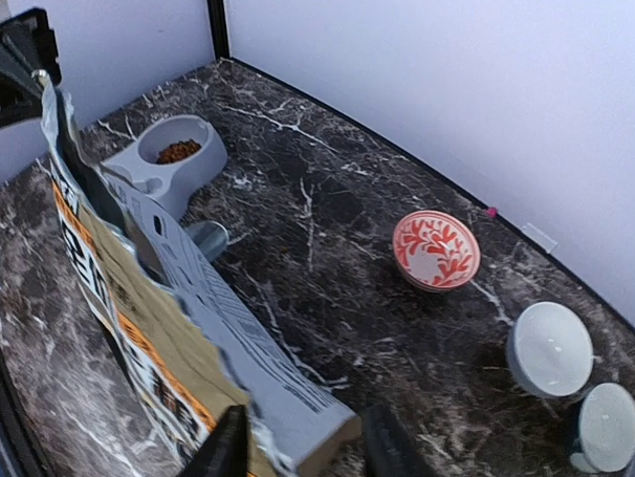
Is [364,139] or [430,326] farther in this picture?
[364,139]

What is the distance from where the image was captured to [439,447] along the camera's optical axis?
0.222 ft

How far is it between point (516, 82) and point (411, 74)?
0.18 m

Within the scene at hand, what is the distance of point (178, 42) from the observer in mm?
740

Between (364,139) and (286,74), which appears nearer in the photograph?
(364,139)

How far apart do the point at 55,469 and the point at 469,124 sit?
74.6 centimetres

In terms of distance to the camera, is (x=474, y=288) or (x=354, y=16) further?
(x=354, y=16)

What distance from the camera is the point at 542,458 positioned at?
323mm

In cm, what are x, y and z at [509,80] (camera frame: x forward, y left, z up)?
(41.5, -26.7, 21.7)

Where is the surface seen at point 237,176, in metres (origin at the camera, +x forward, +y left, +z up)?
(0.560, 0.128, 0.099)

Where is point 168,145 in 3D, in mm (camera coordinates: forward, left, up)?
(588, 265, 167)

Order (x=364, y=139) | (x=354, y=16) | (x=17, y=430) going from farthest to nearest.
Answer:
(x=364, y=139)
(x=354, y=16)
(x=17, y=430)

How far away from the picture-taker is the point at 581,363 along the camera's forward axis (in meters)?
0.34

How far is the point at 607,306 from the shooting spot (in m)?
0.45

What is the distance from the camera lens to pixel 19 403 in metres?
0.32

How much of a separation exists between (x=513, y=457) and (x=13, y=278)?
751 mm

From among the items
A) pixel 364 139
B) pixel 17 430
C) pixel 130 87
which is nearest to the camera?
pixel 17 430

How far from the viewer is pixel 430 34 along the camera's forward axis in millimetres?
458

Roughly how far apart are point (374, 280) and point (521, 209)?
28.5 cm

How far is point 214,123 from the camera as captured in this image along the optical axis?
64.3cm

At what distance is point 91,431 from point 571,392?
1.819 ft

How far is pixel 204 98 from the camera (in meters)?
0.69

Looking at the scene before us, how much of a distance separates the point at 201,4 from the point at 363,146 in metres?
0.55
